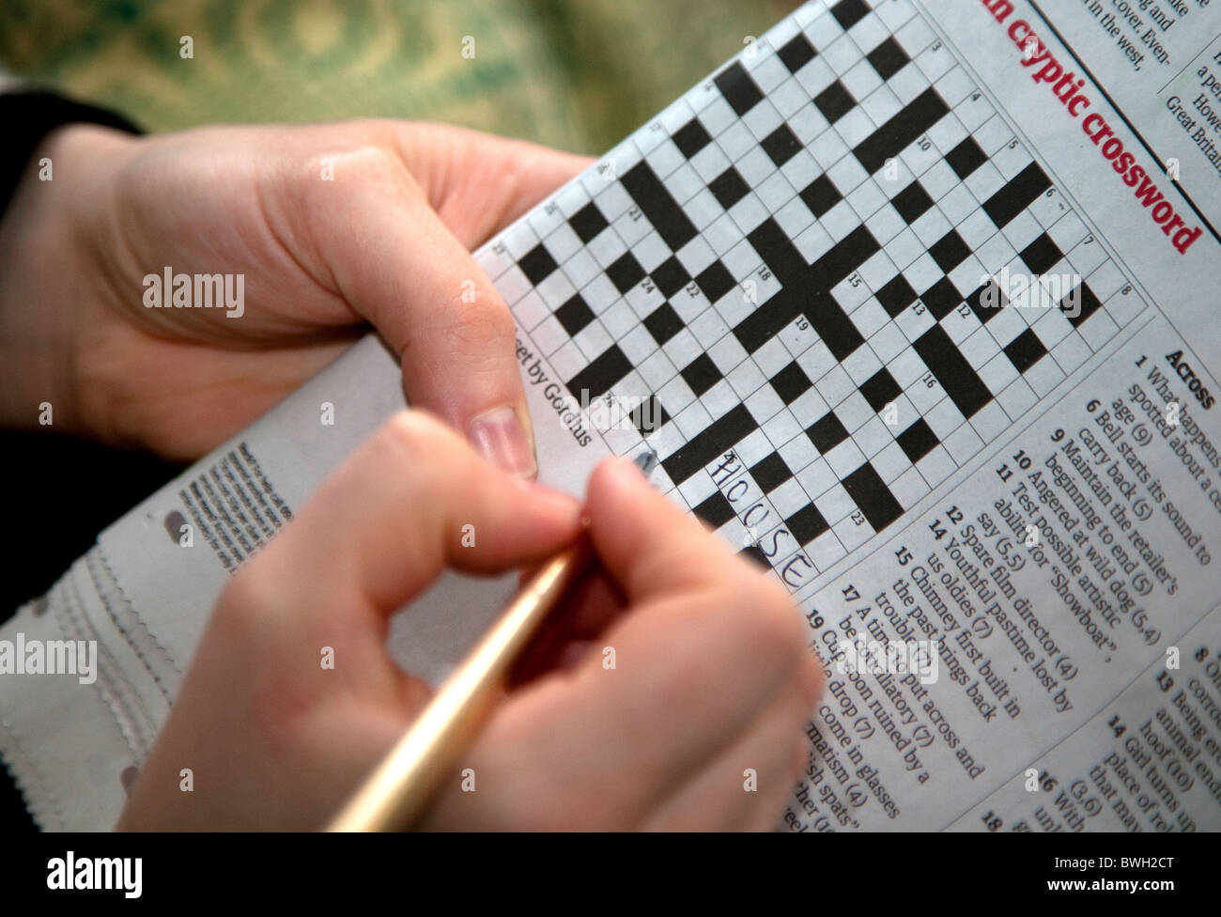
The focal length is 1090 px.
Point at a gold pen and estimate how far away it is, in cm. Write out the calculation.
Position in the image: (462, 701)
Endpoints: (363, 830), (652, 452)
Apparent size = sqrt((652 - 363)^2 + (830 - 452)^2) = 476 px
Real size: about 8.0 cm
Depth = focal length * real size / apparent size = 1090 * 8.0 / 476 = 18.3 cm
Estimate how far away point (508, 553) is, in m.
0.207
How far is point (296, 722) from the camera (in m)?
0.198
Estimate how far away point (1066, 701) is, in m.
0.252
